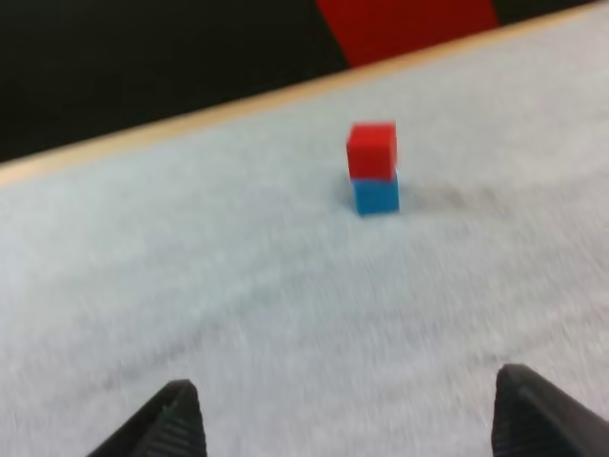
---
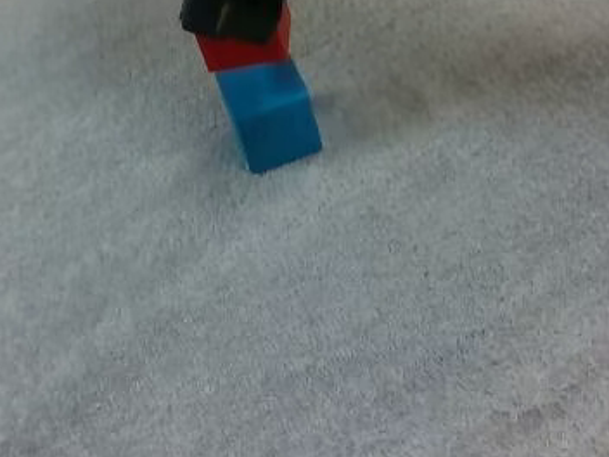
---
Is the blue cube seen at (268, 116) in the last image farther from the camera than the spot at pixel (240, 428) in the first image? Yes.
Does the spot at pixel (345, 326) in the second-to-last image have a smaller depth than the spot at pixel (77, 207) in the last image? Yes.
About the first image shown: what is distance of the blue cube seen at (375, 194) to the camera 0.530 meters.
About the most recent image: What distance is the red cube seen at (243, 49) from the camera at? 0.484 meters.
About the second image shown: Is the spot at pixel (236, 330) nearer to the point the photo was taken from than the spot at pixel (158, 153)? Yes.
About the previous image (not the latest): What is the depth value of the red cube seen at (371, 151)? 0.499 meters.
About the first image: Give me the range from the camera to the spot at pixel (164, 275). 0.519 meters.
